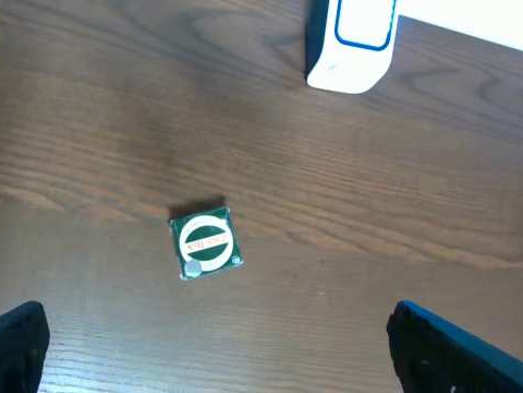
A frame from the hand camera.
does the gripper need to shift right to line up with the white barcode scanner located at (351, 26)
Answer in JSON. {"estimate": true}
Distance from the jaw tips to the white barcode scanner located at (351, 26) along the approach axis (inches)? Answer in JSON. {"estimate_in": 14.7}
